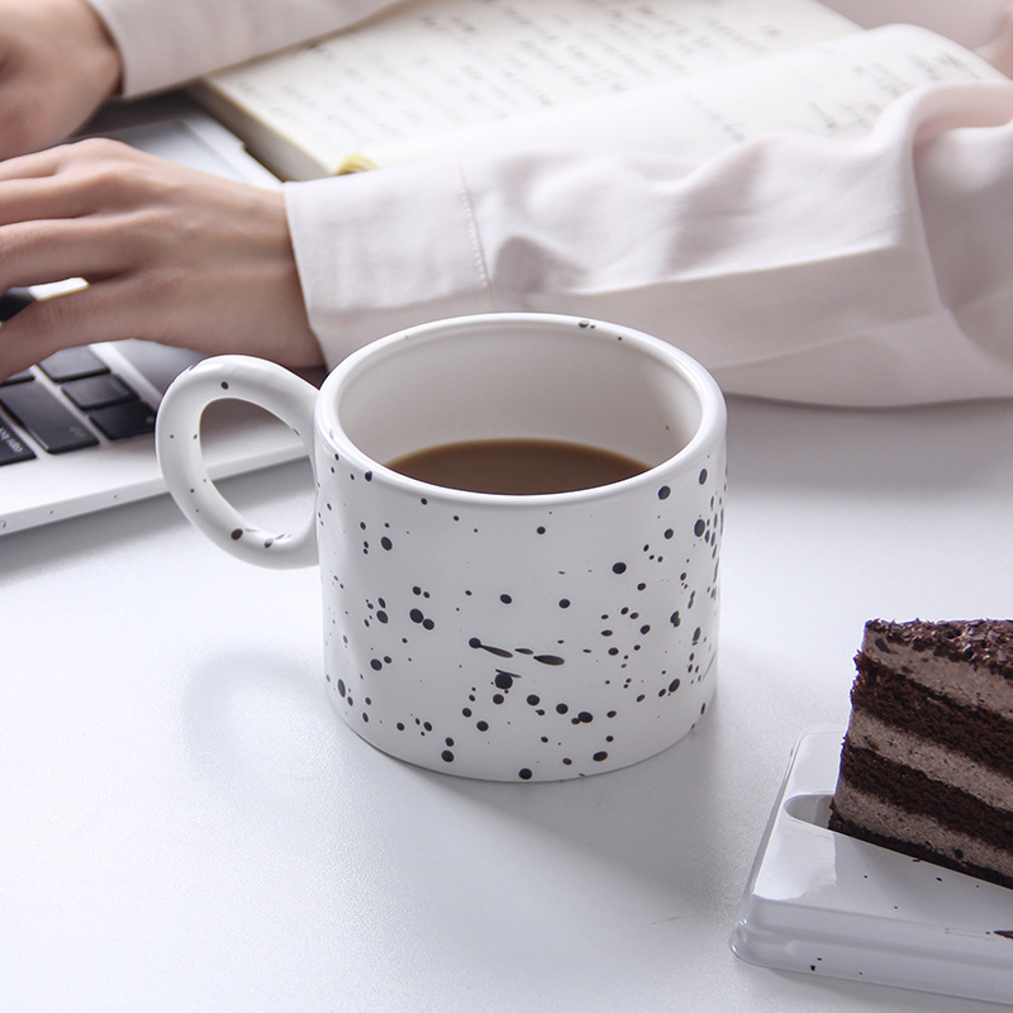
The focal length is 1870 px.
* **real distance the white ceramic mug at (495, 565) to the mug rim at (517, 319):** 7 centimeters
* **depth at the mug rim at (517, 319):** 41 centimeters
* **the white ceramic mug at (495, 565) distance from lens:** 37 centimeters
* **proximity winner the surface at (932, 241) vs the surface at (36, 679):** the surface at (36, 679)
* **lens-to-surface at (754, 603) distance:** 45 centimeters
